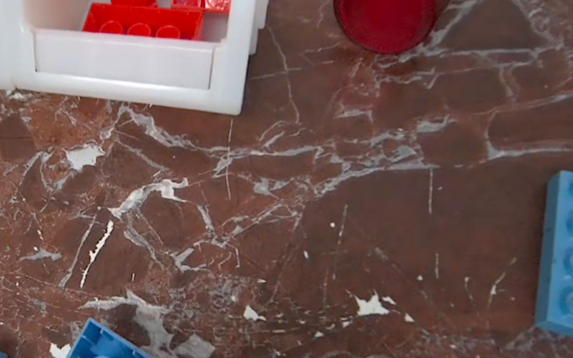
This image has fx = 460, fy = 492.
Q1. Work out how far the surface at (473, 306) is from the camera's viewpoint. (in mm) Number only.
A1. 220

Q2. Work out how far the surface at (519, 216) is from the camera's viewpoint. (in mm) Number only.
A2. 241

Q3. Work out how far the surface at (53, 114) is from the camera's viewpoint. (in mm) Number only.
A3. 243

